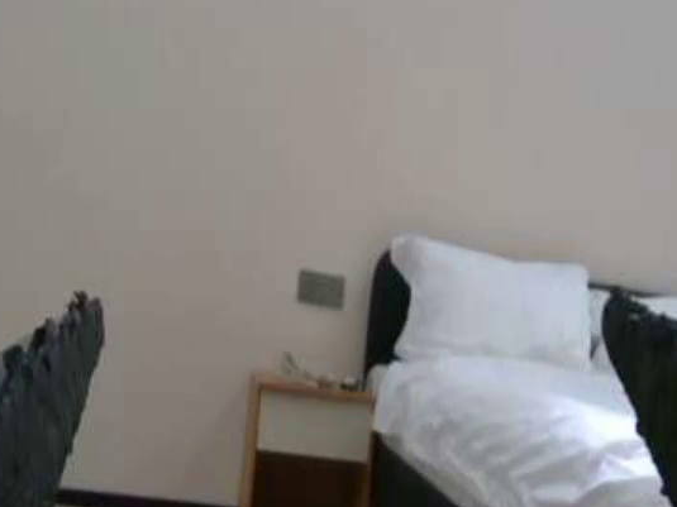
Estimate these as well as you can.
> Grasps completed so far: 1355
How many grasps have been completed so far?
1355 grasps have been completed so far.
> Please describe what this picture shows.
A robot gripper's dark jaws frame a bedroom view with a white-covered bed, a small wooden nightstand with some small items on top, and a plain pale wall.
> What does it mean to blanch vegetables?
Boil them briefly, then cool them quickly.
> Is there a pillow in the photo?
Yes, there is a white pillow in the photo.
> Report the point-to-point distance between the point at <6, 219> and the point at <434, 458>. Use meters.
Just about 1.58 m.
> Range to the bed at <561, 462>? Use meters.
1.03 m or so.
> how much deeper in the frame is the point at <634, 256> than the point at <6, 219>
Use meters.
It's 0.47 m farther away.
